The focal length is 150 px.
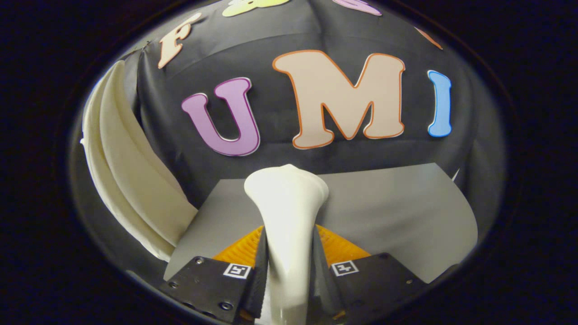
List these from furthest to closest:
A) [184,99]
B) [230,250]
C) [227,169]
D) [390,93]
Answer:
[227,169]
[184,99]
[390,93]
[230,250]

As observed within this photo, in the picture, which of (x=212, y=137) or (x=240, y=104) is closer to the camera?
(x=240, y=104)

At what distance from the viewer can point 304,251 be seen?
0.342ft

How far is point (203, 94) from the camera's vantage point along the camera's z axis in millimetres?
317

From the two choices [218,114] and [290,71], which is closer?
[290,71]

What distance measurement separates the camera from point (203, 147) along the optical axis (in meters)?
0.444

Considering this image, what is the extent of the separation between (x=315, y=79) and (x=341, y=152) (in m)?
0.240

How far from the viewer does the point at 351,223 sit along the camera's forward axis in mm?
220

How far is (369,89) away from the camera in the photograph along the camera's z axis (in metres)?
0.273

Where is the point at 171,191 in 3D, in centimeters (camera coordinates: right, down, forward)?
(-20.1, 4.8, 17.2)

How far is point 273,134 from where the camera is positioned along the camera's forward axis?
389 mm

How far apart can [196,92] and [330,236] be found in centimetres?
50.8

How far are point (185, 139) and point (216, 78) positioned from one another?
28.8 centimetres

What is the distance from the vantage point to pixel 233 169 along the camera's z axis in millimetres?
496

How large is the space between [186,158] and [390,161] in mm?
764

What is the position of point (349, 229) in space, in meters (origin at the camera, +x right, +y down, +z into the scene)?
(0.095, 0.123, 0.209)

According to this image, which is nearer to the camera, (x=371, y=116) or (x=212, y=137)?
(x=371, y=116)

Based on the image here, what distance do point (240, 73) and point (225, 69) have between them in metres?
0.051

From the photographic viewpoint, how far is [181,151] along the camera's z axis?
0.464 m

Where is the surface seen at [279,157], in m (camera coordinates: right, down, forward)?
(-0.041, -0.029, 0.438)

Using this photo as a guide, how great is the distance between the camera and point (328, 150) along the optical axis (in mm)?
402

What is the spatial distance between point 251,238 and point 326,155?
0.348 metres

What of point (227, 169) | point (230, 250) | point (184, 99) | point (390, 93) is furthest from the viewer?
point (227, 169)
